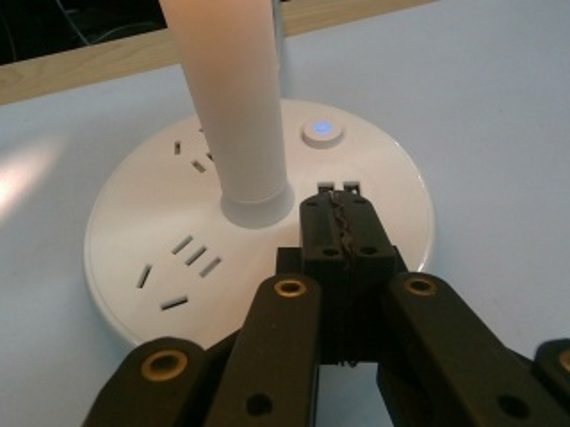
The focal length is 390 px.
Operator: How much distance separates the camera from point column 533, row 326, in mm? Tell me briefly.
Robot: About 127 millimetres.
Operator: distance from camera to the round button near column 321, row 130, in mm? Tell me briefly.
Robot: 146 millimetres, roughly.
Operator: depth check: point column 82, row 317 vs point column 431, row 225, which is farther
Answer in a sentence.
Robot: I think point column 82, row 317.
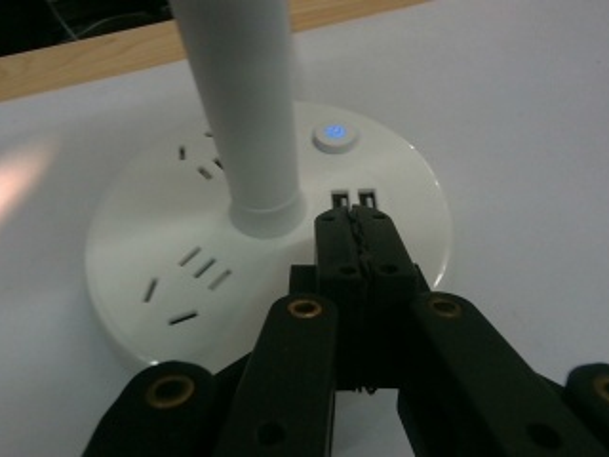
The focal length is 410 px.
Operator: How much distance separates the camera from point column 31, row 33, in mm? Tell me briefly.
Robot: About 1225 millimetres.
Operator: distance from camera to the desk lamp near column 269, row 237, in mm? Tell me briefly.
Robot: 125 millimetres, roughly.
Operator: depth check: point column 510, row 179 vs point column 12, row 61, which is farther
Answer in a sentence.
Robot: I think point column 12, row 61.
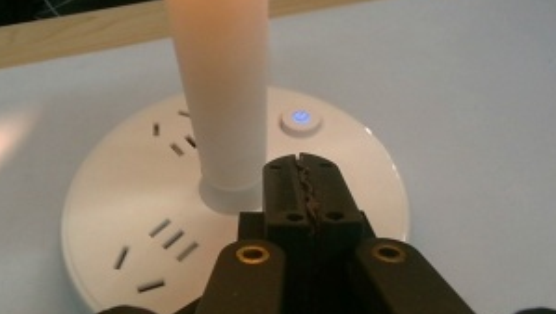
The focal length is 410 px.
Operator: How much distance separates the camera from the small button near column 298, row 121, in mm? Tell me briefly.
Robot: About 155 millimetres.
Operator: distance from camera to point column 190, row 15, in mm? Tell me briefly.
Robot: 82 millimetres, roughly.
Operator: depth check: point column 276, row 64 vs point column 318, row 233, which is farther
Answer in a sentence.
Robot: I think point column 276, row 64.
